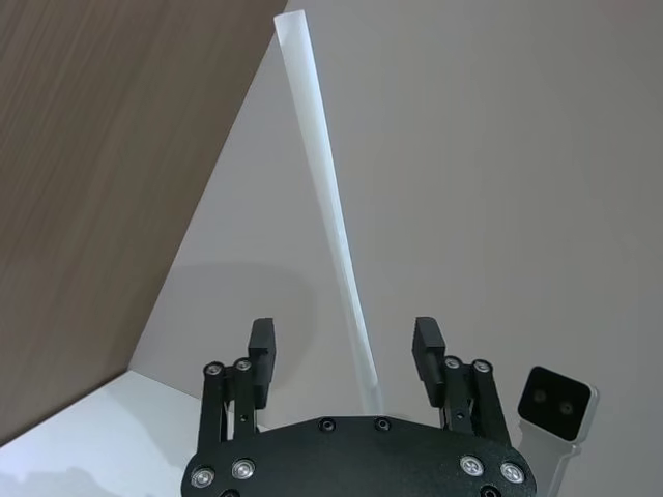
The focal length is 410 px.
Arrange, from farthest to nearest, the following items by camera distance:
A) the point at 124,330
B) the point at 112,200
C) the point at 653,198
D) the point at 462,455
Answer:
the point at 124,330 > the point at 653,198 > the point at 112,200 > the point at 462,455

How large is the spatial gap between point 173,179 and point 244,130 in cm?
13.5

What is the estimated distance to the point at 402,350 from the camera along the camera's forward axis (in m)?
0.551

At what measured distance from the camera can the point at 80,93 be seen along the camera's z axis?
30.6 cm

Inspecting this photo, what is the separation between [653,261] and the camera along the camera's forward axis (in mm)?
499

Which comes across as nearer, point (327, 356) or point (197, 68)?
point (197, 68)

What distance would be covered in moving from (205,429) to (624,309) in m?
0.554

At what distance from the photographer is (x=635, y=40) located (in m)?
0.489

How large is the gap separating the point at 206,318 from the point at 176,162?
24.2 cm

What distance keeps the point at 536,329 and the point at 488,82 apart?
0.325 metres

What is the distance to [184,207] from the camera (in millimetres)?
583

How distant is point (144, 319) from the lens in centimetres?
62.8

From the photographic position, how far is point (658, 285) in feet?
1.641

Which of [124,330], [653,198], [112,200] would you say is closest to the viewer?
[112,200]

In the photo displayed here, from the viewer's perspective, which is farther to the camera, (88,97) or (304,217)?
(304,217)

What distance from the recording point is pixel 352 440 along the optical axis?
0.382ft

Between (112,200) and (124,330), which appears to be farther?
(124,330)

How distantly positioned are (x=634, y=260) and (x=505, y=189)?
18.0 centimetres

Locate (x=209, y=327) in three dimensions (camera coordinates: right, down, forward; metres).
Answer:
(-0.183, 0.117, 0.619)

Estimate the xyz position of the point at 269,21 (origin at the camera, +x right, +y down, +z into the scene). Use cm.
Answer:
(-8.4, -31.8, 56.2)

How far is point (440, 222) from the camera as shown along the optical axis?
53.7 cm

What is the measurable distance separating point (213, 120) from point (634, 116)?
531 millimetres

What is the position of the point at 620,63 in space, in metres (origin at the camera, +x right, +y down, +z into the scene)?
(0.354, -0.228, 0.493)
